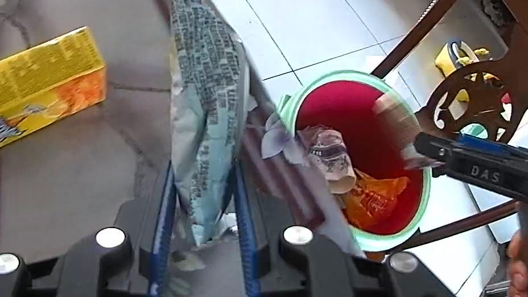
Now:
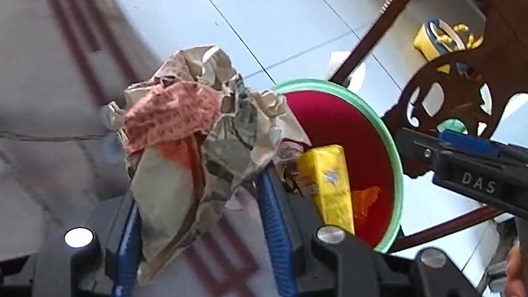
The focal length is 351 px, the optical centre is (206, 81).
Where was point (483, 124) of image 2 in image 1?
[502, 130]
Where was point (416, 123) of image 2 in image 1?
[441, 125]
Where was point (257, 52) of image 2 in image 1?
[288, 53]
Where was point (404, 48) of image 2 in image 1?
[426, 66]
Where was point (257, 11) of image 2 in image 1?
[290, 14]
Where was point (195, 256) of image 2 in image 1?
hidden
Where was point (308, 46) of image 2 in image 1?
[335, 53]
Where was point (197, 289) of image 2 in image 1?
hidden
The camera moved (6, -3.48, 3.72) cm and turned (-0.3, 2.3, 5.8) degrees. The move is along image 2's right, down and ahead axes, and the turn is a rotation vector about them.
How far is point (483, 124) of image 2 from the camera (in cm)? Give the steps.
Match in image 1: (502, 130)
Lens distortion: too large to triangulate
Depth by eye ≈ 40.3 cm
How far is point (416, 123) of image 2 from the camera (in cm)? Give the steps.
Match in image 1: (441, 125)
Lens distortion: too large to triangulate
Depth by eye ≈ 51.1 cm
